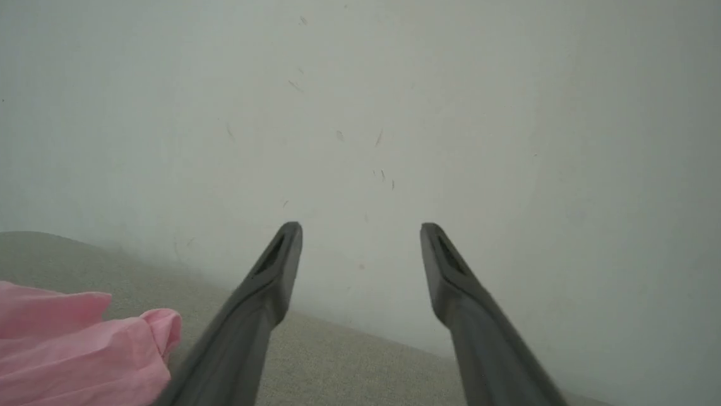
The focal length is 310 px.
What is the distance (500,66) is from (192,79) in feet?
1.595

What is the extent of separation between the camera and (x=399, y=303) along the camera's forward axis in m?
0.525

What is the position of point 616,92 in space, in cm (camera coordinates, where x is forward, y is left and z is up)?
(39.4, -33.9, 14.6)

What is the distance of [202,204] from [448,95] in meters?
0.471

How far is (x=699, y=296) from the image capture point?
41.5 cm

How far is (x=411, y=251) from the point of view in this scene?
19.62 inches

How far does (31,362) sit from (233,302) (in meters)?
0.256

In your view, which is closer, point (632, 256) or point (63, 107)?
point (632, 256)

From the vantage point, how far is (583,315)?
1.491ft

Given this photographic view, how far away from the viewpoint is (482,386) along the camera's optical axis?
0.202ft

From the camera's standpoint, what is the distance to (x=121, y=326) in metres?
0.250

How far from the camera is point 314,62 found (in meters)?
0.463

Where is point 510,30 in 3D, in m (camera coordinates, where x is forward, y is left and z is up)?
(0.405, -0.202, 0.233)

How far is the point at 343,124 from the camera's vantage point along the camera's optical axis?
47.5 centimetres

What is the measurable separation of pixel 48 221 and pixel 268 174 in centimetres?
60.6

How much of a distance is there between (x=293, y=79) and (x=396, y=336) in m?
0.456

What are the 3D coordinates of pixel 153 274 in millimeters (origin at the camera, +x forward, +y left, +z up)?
(473, 314, -109)

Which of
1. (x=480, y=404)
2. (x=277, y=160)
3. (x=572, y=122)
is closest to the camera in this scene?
(x=480, y=404)

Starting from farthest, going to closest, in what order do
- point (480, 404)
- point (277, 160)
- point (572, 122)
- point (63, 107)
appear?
point (63, 107), point (277, 160), point (572, 122), point (480, 404)

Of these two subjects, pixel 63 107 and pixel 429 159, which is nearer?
pixel 429 159

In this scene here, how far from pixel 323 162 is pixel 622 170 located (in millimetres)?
425

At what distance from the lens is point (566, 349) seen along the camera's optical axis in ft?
1.542
